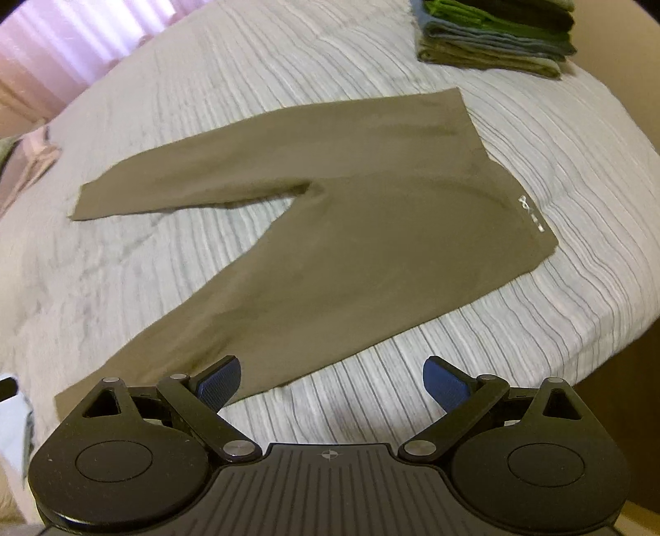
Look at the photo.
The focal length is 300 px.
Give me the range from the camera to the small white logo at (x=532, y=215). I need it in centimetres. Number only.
29.3
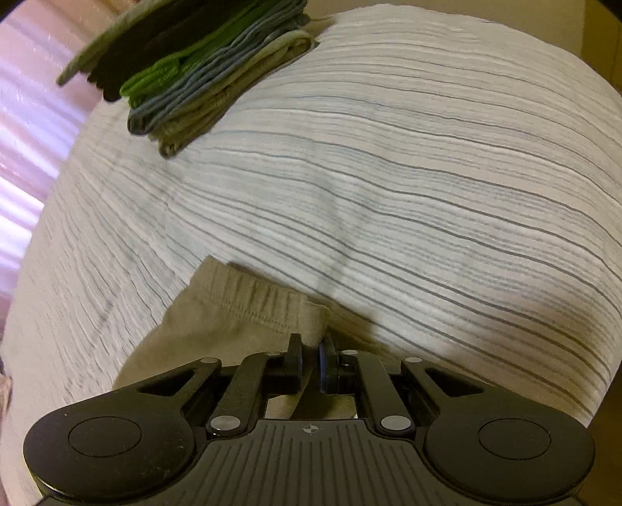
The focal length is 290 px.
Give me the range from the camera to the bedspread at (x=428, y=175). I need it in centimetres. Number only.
18.5
